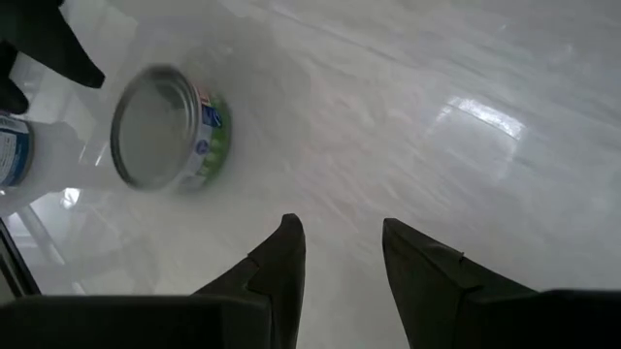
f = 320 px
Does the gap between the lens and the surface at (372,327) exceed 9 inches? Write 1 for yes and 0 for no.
0

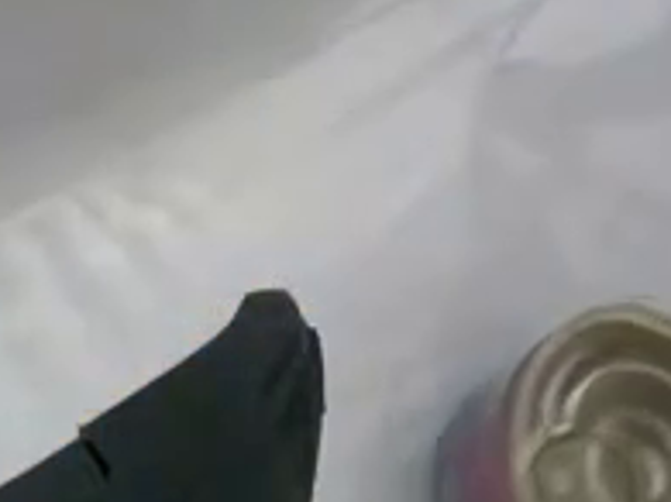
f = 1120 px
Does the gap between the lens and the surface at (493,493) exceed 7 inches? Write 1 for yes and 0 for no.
1

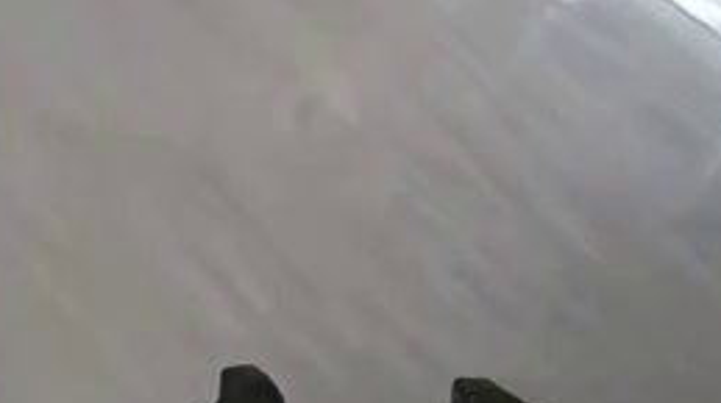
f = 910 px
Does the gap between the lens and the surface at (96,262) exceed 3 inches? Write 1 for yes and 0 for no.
1

